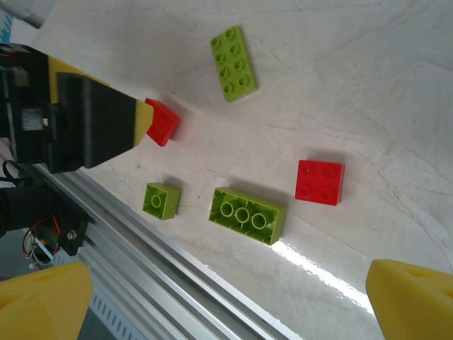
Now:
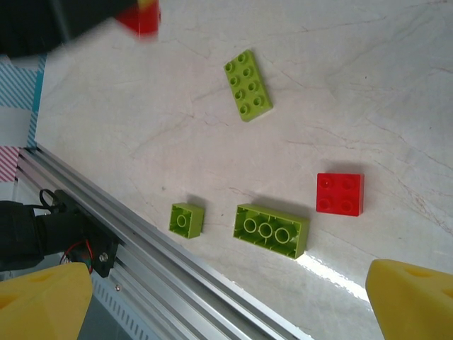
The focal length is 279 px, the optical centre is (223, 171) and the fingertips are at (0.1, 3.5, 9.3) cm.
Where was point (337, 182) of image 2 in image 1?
[318, 170]
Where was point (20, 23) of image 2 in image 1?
out of view
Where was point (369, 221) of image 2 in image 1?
[346, 211]
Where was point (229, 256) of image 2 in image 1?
[204, 240]
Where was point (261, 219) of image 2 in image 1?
[238, 203]
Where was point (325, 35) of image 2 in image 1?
[317, 16]
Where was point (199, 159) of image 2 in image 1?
[178, 138]
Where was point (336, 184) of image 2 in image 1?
[317, 171]
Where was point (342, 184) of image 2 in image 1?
[323, 172]
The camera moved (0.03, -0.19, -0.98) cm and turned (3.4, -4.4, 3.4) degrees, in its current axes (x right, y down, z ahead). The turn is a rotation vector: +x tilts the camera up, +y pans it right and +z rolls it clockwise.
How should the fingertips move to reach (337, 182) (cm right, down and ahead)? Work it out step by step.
Same point in image 1: (318, 170)
Lens distortion: small
Corrected for the turn = (318, 170) rotated by (-3.4, 4.4, -3.4) degrees = (343, 180)
Parallax in x = 343 - 337 = 6 px, too small to triangulate
Estimated depth ≈ 21.3 cm
Right of the camera = (x - centre x) · depth / focal length = (337 - 223) · 21.3 / 279 = 8.7 cm
Down from the camera = (y - centre y) · depth / focal length = (182 - 171) · 21.3 / 279 = 0.8 cm
From the fingertips = (right, down, depth) - fingertips = (8.7, 0.8, 21.3) - (0.1, 3.5, 9.3) = (8.6, -2.7, 12.0) cm
Would closing now pinch that exact spot? no
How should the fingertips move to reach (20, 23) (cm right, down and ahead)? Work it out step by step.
Same point in image 1: out of view, so can't triangulate
Estimated depth ≈ 10.7 cm
Right of the camera = (x - centre x) · depth / focal length = (20 - 223) · 10.7 / 279 = -7.8 cm
Down from the camera = (y - centre y) · depth / focal length = (23 - 171) · 10.7 / 279 = -5.7 cm
From the fingertips = (right, down, depth) - fingertips = (-7.8, -5.7, 10.7) - (0.1, 3.5, 9.3) = (-7.9, -9.2, 1.4) cm
Would closing now pinch that exact spot? no
